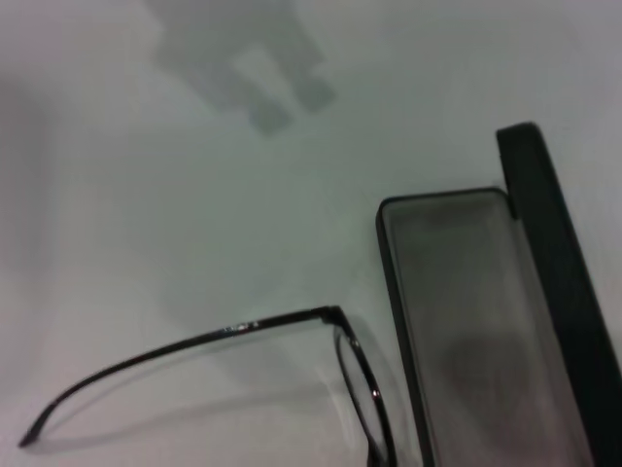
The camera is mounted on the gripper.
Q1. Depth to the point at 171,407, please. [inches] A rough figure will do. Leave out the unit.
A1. 10

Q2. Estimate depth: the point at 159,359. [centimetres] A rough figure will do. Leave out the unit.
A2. 27

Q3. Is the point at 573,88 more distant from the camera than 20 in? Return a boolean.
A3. False

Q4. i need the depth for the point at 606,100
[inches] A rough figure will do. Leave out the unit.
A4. 14

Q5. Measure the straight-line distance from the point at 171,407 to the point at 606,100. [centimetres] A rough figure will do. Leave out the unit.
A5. 29

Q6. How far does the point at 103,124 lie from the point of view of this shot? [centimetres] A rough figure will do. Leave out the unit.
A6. 31

